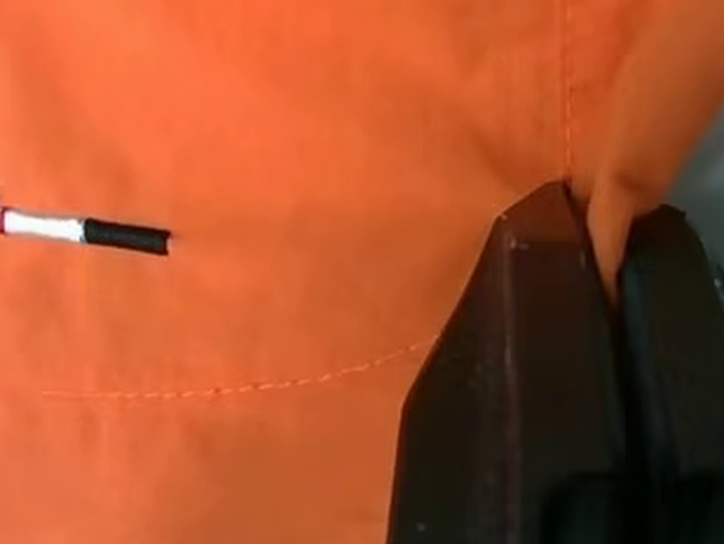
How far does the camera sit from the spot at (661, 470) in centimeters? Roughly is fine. About 6 cm.
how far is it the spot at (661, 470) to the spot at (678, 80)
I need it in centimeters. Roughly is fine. About 4 cm.
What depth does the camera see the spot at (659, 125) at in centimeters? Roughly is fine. About 8 cm.
